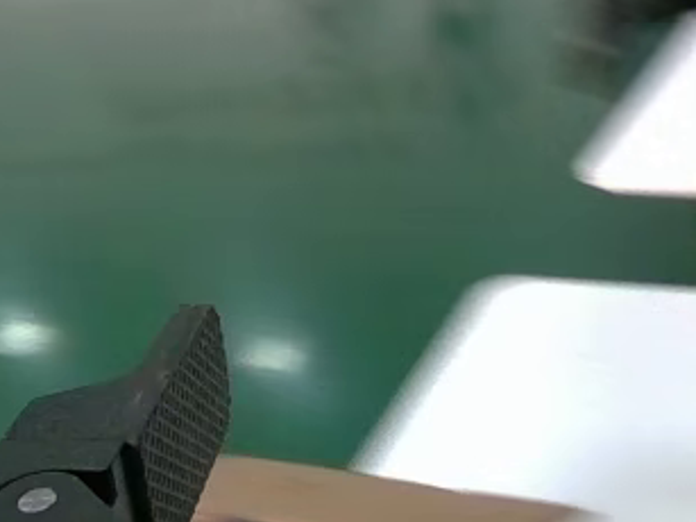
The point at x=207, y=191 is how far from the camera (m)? 3.26 m
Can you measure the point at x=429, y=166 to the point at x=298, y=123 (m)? 0.59 m
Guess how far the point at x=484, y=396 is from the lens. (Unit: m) 1.01 m
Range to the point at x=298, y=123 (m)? 3.66 m
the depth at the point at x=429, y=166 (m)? 3.32 m
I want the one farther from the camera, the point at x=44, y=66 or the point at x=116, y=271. the point at x=44, y=66
